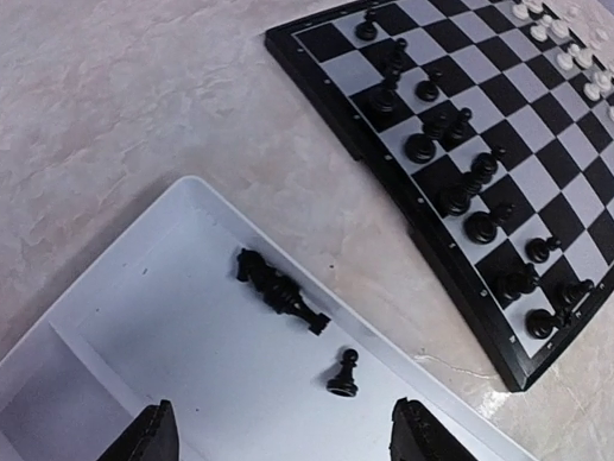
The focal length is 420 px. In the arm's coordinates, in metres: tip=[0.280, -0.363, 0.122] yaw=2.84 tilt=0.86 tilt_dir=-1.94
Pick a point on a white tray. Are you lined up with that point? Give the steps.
White tray: at (156, 323)
Going straight down, the gripper lands at: (267, 405)
Offset right in the picture ≈ -0.059 m
Offset up in the picture ≈ 0.042 m
Picture right, in the arm's axes = (cos(yaw), sin(yaw)) = (cos(2.84), sin(2.84)) = (-0.955, 0.297)
Picture up, in the arm's axes = (-sin(yaw), cos(yaw)) = (-0.297, -0.955)
Move = offset right · picture right + offset up · picture up = -0.059 · (-0.955, 0.297) + 0.042 · (-0.297, -0.955) = (0.044, -0.058) m
Goal = tip + move = (0.280, -0.363) + (0.044, -0.058) = (0.324, -0.421) m
Distance to move = √(0.044² + (-0.058)²) = 0.073 m
Lined up (within 0.02 m)? 0.073 ≥ 0.02, so no
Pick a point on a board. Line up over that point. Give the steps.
Board: at (570, 180)
Going straight down, the gripper lands at: (267, 405)
Offset right in the picture ≈ 0.209 m
Offset up in the picture ≈ 0.125 m
Picture right, in the arm's axes = (cos(yaw), sin(yaw)) = (cos(2.84), sin(2.84)) = (-0.955, 0.297)
Picture up, in the arm's axes = (-sin(yaw), cos(yaw)) = (-0.297, -0.955)
Move = offset right · picture right + offset up · picture up = 0.209 · (-0.955, 0.297) + 0.125 · (-0.297, -0.955) = (-0.237, -0.057) m
Goal = tip + move = (0.280, -0.363) + (-0.237, -0.057) = (0.043, -0.420) m
Distance to move = √((-0.237)² + (-0.057)²) = 0.244 m
Lined up before the move (within 0.02 m)? 0.244 ≥ 0.02, so no
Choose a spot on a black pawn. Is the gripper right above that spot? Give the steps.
Black pawn: at (341, 385)
Going straight down, the gripper lands at: (267, 405)
Offset right in the picture ≈ 0.036 m
Offset up in the picture ≈ 0.009 m
Picture right, in the arm's axes = (cos(yaw), sin(yaw)) = (cos(2.84), sin(2.84)) = (-0.955, 0.297)
Picture up, in the arm's axes = (-sin(yaw), cos(yaw)) = (-0.297, -0.955)
Move = offset right · picture right + offset up · picture up = 0.036 · (-0.955, 0.297) + 0.009 · (-0.297, -0.955) = (-0.037, 0.002) m
Goal = tip + move = (0.280, -0.363) + (-0.037, 0.002) = (0.243, -0.361) m
Distance to move = √((-0.037)² + 0.002²) = 0.037 m
Lined up (within 0.02 m)? 0.037 ≥ 0.02, so no
